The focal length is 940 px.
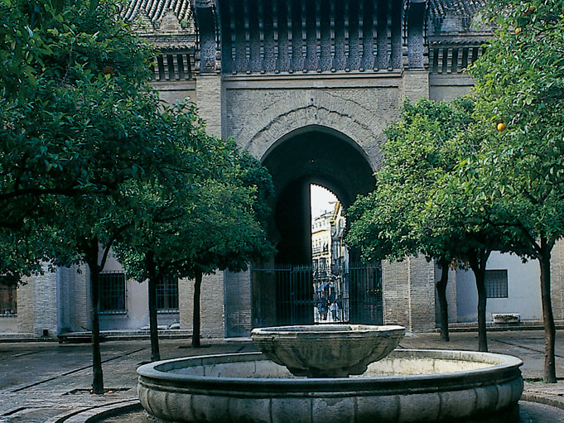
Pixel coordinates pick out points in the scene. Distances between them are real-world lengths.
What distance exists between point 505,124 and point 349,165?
23973mm

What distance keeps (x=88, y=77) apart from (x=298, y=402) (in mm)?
4177

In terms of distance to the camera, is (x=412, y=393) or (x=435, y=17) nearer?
(x=412, y=393)

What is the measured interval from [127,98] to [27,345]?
60.5ft

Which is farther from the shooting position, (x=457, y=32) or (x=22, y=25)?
(x=457, y=32)

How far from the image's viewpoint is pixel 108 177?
364 inches

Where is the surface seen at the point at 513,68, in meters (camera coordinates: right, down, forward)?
(2.20, -1.36, 8.79)

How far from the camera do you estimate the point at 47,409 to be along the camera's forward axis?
11.6 metres

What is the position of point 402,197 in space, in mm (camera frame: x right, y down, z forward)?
(2377, -277, 18307)

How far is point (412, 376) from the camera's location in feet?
27.1

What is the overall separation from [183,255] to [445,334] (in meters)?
8.01

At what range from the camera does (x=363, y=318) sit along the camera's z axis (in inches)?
1265

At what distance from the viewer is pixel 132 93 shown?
10.2m

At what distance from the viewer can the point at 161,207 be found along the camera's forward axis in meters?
16.0

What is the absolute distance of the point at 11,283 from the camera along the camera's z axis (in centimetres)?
2474

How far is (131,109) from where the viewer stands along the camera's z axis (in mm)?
9811

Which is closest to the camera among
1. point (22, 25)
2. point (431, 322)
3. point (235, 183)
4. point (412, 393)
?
point (22, 25)

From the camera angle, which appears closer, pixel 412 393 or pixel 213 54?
pixel 412 393

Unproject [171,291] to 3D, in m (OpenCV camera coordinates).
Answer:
(-3.58, 2.61, 30.61)

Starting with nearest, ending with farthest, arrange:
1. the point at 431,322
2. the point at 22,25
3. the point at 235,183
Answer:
1. the point at 22,25
2. the point at 235,183
3. the point at 431,322

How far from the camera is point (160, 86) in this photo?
29272mm

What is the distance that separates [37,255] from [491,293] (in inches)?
780

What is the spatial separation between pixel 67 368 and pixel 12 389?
3.79m
